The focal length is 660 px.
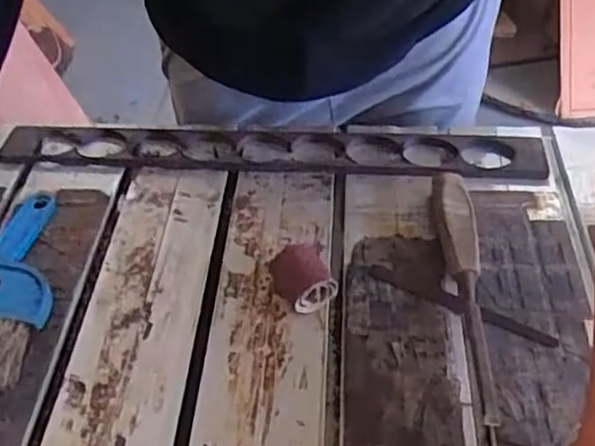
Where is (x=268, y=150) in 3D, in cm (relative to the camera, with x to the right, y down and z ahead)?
(-2.8, -7.0, 64.0)

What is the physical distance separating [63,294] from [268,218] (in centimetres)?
18.0

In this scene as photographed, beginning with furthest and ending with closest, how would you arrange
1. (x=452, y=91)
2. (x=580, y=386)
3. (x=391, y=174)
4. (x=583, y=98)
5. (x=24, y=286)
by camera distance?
1. (x=583, y=98)
2. (x=452, y=91)
3. (x=391, y=174)
4. (x=24, y=286)
5. (x=580, y=386)

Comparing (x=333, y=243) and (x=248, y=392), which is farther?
(x=333, y=243)

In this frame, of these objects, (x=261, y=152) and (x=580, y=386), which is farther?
(x=261, y=152)

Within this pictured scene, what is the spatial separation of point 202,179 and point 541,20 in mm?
1530

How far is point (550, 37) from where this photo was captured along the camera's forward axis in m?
1.831

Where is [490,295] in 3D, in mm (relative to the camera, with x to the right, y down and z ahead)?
(148, 56, 509)

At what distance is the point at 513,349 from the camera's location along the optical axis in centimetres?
48.0

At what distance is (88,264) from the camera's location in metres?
0.557

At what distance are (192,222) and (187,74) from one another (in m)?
0.230

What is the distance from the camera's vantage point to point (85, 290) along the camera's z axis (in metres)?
0.542

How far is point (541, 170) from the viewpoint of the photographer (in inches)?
23.57

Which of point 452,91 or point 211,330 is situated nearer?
point 211,330

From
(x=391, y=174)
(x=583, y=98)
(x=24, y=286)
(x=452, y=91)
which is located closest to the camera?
(x=24, y=286)

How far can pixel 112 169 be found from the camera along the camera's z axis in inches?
25.31

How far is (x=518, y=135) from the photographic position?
64.0cm

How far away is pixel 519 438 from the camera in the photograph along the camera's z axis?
0.432 metres

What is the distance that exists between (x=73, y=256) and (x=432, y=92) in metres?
0.408

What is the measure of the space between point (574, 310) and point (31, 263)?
42.5 centimetres

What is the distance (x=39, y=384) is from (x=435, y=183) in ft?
1.167

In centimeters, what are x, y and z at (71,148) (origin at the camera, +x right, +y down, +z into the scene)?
(-22.0, -7.3, 64.7)

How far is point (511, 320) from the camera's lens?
1.620 feet
